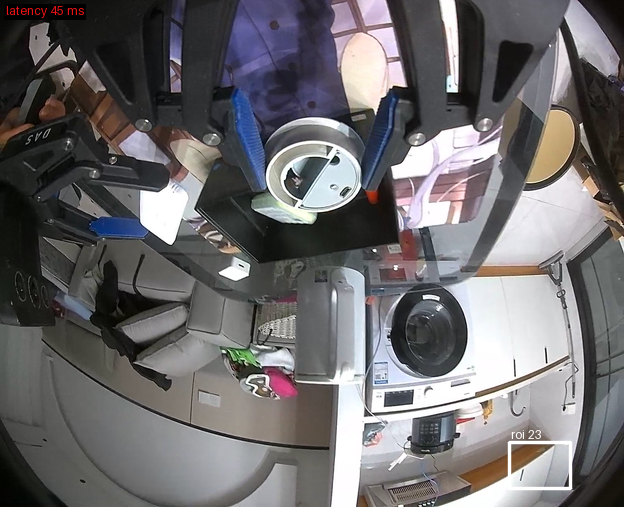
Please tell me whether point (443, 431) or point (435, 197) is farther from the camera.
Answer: point (443, 431)
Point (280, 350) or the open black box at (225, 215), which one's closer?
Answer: open black box at (225, 215)
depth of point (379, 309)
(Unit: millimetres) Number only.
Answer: 1150
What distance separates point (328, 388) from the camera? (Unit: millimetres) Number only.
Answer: 1439
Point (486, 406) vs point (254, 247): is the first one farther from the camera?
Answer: Yes.
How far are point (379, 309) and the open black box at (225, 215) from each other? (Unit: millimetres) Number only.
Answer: 1061
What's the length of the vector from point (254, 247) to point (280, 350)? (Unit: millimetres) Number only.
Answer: 1150
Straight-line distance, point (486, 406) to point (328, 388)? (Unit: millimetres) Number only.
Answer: 1098
